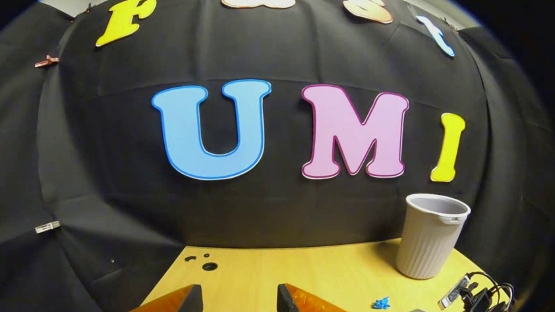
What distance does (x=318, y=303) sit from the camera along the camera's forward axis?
0.319 feet

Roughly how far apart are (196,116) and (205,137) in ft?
0.21

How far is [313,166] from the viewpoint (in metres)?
0.54

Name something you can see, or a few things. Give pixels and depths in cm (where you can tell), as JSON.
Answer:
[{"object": "garbage bin", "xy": [431, 237]}, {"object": "worktop", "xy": [245, 272], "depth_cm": 52.1}, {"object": "blue scrap", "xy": [381, 303], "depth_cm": 35.6}]

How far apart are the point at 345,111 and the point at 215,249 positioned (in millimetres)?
630

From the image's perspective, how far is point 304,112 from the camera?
506 mm

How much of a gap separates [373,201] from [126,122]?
75.1cm

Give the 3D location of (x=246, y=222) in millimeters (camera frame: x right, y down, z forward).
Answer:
(-89, 221, 581)

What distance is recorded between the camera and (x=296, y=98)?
49.8cm

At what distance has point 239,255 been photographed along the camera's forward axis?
1.990 ft

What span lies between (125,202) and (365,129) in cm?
72.3

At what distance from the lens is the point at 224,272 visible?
51.5 cm

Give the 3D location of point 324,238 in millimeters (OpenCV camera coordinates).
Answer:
(162, 293, 622)

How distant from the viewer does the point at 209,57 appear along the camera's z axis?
0.46 meters

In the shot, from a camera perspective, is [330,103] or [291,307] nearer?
[291,307]

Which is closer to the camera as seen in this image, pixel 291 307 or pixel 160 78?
pixel 291 307

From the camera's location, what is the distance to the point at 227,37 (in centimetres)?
46.5
